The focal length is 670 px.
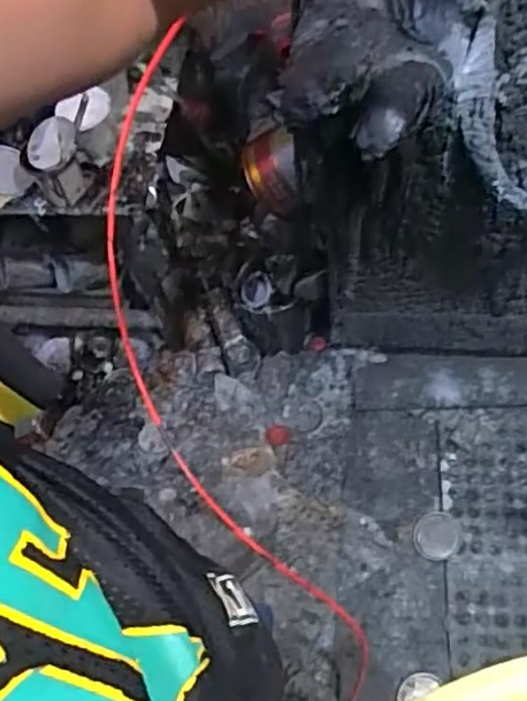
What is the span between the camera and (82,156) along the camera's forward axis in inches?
47.01

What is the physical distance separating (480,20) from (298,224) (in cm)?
54.4

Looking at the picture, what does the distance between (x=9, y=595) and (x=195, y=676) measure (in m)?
0.124

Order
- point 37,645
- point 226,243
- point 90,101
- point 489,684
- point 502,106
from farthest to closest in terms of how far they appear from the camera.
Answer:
1. point 226,243
2. point 90,101
3. point 502,106
4. point 489,684
5. point 37,645

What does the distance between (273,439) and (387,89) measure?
3.082 ft

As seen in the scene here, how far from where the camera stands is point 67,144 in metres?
1.064

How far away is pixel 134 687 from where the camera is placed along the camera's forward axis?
0.240 meters

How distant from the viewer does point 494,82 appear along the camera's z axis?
83.6 cm

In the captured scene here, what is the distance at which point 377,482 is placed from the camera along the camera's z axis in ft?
4.756

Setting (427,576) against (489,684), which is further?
(427,576)

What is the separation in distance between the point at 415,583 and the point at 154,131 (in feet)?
3.332

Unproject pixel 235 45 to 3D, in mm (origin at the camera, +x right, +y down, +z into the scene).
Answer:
(-57, -621, 1362)

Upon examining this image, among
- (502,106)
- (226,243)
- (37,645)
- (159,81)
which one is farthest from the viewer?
(226,243)

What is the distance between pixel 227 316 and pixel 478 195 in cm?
70.4

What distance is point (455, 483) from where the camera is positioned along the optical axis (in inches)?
55.84

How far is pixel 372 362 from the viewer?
158.9cm

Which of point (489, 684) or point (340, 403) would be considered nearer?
point (489, 684)

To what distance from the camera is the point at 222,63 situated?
4.462 ft

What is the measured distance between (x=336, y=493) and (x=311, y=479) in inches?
2.49

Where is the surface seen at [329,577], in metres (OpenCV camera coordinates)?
(0.134, 0.458, 1.354)

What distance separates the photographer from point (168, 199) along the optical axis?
1494 mm

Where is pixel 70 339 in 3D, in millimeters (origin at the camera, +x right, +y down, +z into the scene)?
(-472, -27, 1677)
